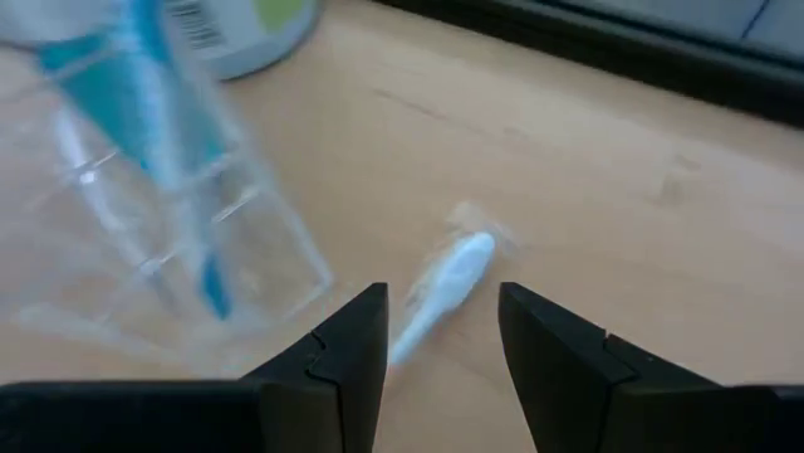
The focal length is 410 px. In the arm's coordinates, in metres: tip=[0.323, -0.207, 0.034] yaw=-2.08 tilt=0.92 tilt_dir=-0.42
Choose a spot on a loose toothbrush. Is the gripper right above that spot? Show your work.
Loose toothbrush: at (441, 293)
Spot straight below the gripper: (447, 337)
Offset right in the picture ~ -0.001 m
Offset up in the picture ~ 0.014 m
Picture right, in the arm's axes = (cos(yaw), sin(yaw)) = (cos(-2.08), sin(-2.08)) = (-0.487, -0.873)
Picture up, in the arm's axes = (-sin(yaw), cos(yaw)) = (0.873, -0.487)
Move = offset right * picture right + offset up * picture up = -0.001 * (-0.487, -0.873) + 0.014 * (0.873, -0.487) = (0.013, -0.006) m
Goal = tip + move = (0.323, -0.207) + (0.013, -0.006) = (0.336, -0.213) m
Length of the move = sqrt(0.013**2 + (-0.006)**2) = 0.014 m
Lined up (within 0.02 m)? 0.014 < 0.02, so yes
